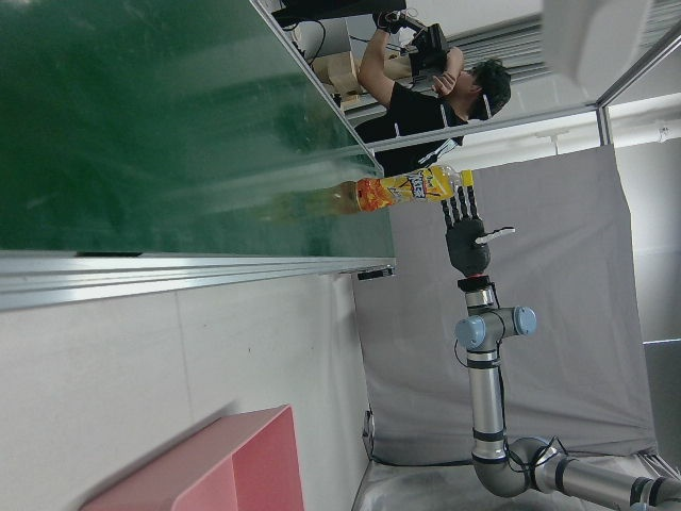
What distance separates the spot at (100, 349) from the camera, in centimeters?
50.3
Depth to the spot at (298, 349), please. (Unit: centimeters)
111.1
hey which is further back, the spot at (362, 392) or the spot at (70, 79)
spot at (362, 392)
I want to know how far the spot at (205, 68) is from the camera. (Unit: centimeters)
34.6
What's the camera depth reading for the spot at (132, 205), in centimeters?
24.0
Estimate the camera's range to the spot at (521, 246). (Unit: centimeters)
167.8
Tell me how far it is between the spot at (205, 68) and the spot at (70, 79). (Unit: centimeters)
15.2
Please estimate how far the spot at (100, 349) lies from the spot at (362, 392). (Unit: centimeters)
131.7
